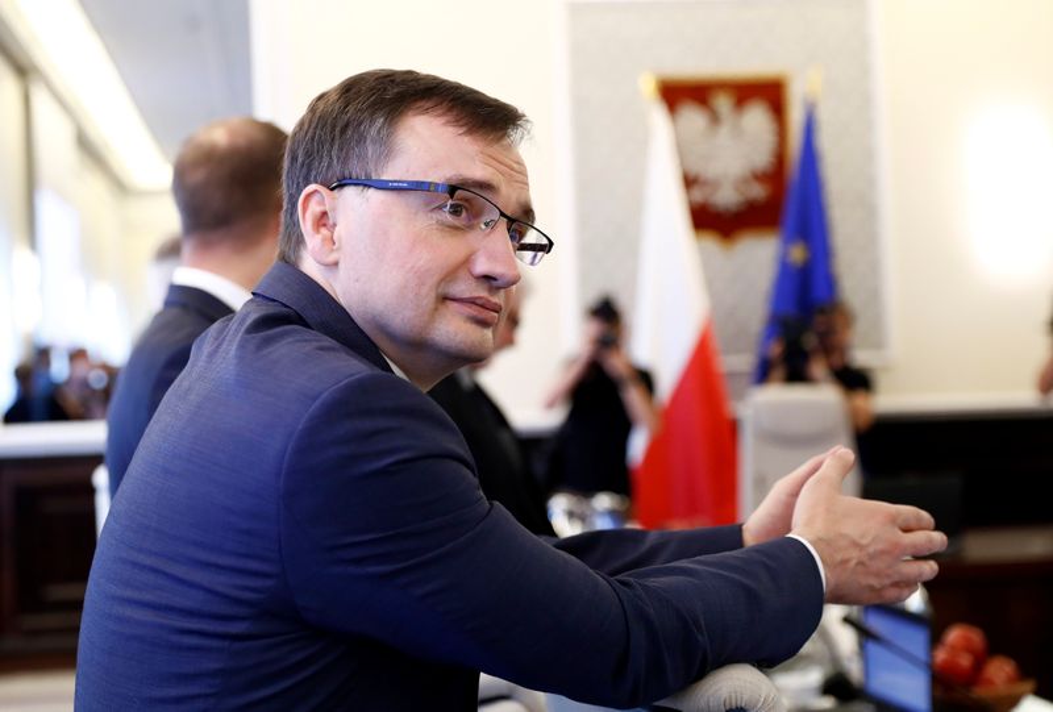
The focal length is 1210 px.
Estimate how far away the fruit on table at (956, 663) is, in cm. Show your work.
Endpoints: (932, 666), (979, 666)
Actual size ≈ 7.1 cm
Apparent size = 979 - 932 = 47 px
Depth = focal length × actual size / apparent size = 1210 × 7.1 / 47 = 182.8 cm
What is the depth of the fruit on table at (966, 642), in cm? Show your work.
Endpoints: (943, 632), (987, 651)
Actual size ≈ 7.5 cm
Apparent size = √((987 - 943)² + (651 - 632)²) = 48 px
Depth = focal length × actual size / apparent size = 1210 × 7.5 / 48 = 189.1 cm
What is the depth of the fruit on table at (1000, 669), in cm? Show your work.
Endpoints: (976, 676), (1021, 676)
Actual size ≈ 6.7 cm
Apparent size = 1021 - 976 = 45 px
Depth = focal length × actual size / apparent size = 1210 × 6.7 / 45 = 180.2 cm
